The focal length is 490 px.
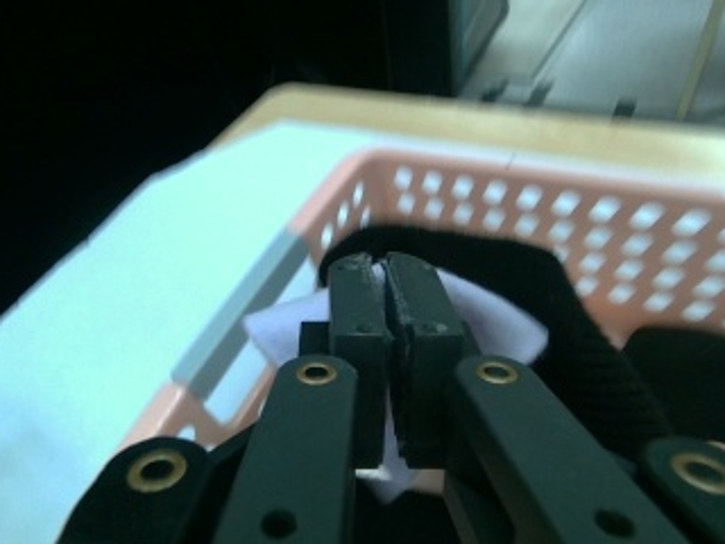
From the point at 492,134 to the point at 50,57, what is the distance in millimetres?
959

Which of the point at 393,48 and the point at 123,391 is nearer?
the point at 123,391

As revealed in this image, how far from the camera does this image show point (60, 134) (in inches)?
38.76

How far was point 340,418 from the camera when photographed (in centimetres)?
6.2

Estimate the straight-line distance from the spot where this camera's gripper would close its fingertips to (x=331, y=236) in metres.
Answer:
0.117

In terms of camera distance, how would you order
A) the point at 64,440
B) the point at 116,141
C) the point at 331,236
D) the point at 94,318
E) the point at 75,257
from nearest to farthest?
the point at 331,236 < the point at 64,440 < the point at 94,318 < the point at 75,257 < the point at 116,141

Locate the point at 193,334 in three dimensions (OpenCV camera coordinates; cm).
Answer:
(-10.2, 3.8, 29.4)

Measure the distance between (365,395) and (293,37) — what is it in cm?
145.3

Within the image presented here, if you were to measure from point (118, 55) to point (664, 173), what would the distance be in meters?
1.130

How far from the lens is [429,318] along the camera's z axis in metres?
0.083

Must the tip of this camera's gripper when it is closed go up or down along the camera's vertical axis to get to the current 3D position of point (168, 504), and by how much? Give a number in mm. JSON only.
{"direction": "down", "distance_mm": 18}

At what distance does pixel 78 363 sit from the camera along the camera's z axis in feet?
0.974

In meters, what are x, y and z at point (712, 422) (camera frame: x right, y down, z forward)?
(0.134, 0.058, 0.194)

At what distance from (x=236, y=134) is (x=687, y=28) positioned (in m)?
1.784

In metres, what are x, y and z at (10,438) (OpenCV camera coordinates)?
(-0.201, 0.095, 0.270)

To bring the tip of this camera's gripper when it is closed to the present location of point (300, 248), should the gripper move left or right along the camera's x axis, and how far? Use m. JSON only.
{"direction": "left", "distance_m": 0.030}

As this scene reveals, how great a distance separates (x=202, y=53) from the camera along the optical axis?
4.134 feet

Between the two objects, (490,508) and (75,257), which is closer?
(490,508)

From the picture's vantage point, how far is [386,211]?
25.6 cm

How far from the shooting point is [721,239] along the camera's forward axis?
190 mm

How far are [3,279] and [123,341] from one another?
85.2 centimetres

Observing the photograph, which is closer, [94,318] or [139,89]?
[94,318]

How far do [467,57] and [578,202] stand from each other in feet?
5.083

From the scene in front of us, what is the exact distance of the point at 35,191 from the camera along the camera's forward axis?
95.9 cm

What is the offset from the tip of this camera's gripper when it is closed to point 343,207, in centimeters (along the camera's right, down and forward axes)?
(-1.3, -3.7, 11.9)

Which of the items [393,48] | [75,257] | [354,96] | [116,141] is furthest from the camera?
[393,48]

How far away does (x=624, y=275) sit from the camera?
8.70 inches
